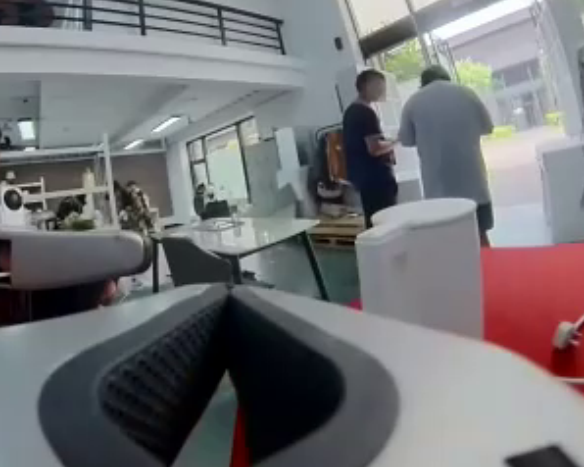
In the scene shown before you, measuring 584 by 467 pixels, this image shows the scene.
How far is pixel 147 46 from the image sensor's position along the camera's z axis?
7.366 feet

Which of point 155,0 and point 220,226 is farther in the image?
point 155,0

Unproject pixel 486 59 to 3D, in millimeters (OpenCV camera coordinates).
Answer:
(2349, -1761, 2790)

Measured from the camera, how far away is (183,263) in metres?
1.225

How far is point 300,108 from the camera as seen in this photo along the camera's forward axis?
4030 mm

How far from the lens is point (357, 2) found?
3297 millimetres

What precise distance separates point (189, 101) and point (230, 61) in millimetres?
1126

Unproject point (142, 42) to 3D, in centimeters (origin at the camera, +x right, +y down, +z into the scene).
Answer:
(-144.1, -179.8, 218.9)

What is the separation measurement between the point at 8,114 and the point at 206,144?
350.7 centimetres

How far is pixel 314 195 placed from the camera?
3884 mm

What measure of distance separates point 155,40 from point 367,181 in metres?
2.429

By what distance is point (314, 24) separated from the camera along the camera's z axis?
135.16 inches

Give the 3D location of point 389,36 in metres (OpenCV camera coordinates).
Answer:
(1.370, -2.396, 3.210)

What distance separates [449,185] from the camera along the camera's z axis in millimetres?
1649

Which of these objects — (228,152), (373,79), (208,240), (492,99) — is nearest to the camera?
(208,240)

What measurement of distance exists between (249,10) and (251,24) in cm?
28.2

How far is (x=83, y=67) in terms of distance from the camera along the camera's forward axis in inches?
75.22

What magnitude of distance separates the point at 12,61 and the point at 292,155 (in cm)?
337.7

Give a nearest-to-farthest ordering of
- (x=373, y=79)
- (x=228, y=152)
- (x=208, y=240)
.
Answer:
(x=208, y=240) < (x=373, y=79) < (x=228, y=152)

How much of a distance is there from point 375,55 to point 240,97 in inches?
86.98

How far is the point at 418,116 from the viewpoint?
5.390 ft
